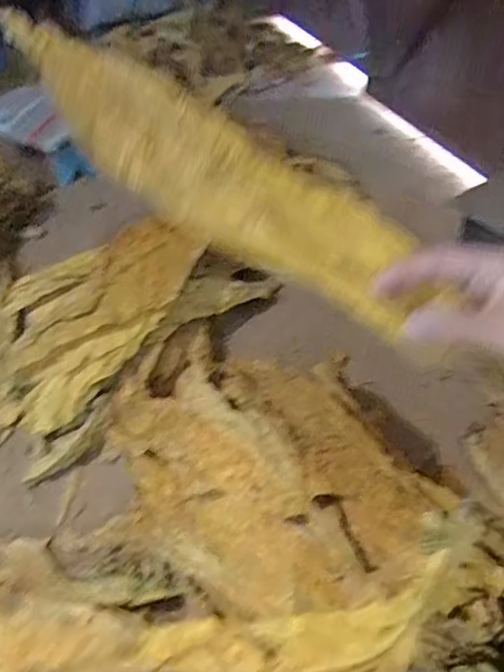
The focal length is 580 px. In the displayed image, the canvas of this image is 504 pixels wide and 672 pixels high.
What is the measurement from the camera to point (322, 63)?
7.253 ft

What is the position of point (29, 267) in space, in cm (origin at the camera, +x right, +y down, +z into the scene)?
(-55.6, -17.1, 143.5)

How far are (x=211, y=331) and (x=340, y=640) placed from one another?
0.800 metres

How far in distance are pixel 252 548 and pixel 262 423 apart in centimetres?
15.1

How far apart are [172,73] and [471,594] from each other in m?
2.010

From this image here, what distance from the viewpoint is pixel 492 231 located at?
939 mm

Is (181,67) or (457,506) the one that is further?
(181,67)

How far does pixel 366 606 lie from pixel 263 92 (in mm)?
2050

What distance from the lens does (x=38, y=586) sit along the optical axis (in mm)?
745

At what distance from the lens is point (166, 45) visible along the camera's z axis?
6.547 feet

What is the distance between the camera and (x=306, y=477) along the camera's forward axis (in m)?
0.608

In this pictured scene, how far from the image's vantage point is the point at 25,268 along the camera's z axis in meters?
1.434

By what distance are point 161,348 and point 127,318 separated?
0.288 ft

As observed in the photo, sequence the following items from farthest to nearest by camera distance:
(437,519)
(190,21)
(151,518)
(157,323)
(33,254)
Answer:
(190,21)
(33,254)
(157,323)
(151,518)
(437,519)

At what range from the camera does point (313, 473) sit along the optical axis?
612 mm

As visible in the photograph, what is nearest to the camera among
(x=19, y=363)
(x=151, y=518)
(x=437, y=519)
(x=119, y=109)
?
(x=119, y=109)

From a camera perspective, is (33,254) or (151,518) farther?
(33,254)

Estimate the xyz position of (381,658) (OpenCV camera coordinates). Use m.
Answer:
(0.062, 0.156, 0.283)

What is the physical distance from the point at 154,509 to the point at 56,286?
425mm

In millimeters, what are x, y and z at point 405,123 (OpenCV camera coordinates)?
(449, -621, 1682)

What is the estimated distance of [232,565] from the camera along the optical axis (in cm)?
70.2

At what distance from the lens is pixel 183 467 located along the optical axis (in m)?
0.770

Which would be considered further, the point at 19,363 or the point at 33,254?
the point at 33,254
